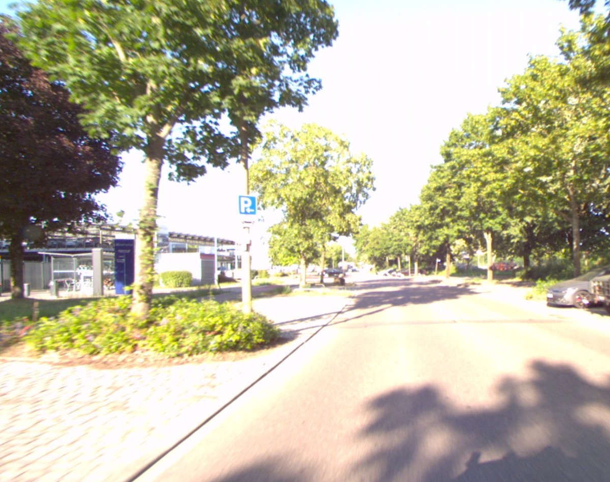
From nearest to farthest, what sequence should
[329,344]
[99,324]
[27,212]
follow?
[99,324] < [329,344] < [27,212]

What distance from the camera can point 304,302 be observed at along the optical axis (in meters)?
22.1

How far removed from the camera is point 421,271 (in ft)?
245

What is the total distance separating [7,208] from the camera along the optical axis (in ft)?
60.4

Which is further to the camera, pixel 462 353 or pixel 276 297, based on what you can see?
pixel 276 297

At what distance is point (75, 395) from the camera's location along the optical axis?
6730mm

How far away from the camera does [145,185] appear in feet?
31.5

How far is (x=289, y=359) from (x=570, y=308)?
12.1 m

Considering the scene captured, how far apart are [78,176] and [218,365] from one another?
516 inches

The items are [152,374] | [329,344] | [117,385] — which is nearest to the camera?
[117,385]

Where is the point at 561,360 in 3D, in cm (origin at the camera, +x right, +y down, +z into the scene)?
(456, 211, 731)

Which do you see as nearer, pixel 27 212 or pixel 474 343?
pixel 474 343

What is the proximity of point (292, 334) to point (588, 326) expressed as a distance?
8.25m

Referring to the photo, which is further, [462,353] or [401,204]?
[401,204]

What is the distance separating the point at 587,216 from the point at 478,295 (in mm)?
18110

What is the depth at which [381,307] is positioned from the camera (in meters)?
18.8

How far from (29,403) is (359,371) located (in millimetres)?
4402

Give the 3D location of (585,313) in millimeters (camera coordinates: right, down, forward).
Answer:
(9563, 2416, 13902)

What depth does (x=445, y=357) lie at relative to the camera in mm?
8229

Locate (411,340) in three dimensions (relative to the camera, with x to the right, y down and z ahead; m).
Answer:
(2.56, 2.31, 10.36)

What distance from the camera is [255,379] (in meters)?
7.30

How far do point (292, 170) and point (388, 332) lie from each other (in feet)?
48.4

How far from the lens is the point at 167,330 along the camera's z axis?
866 cm
